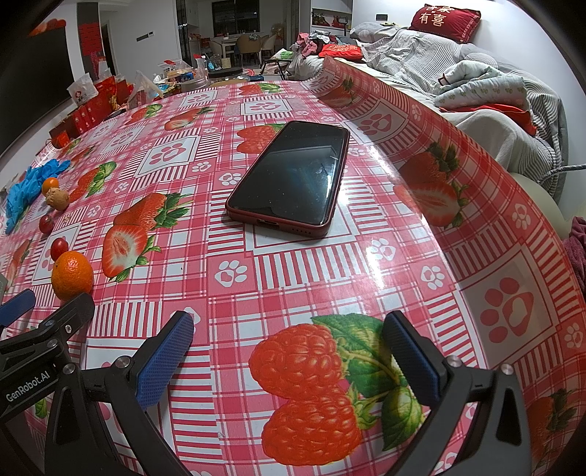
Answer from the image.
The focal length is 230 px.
Find out if the spot at pixel [337, 129] is farther than 170 mm from the camera
Answer:
yes
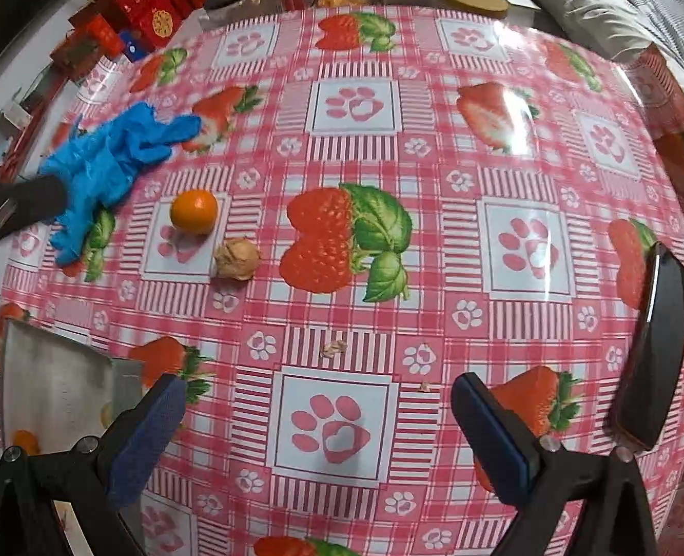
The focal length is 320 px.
Find out if the spot at pixel [53, 235] is farther than 100 mm from the camera
Answer:
yes
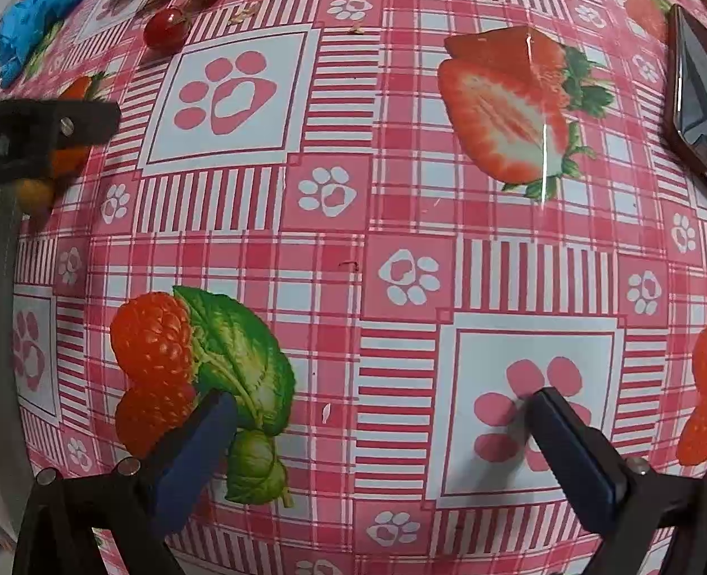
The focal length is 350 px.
Find out if the spot at pixel [577, 55] is farther than 50 mm from the camera
Answer:
yes
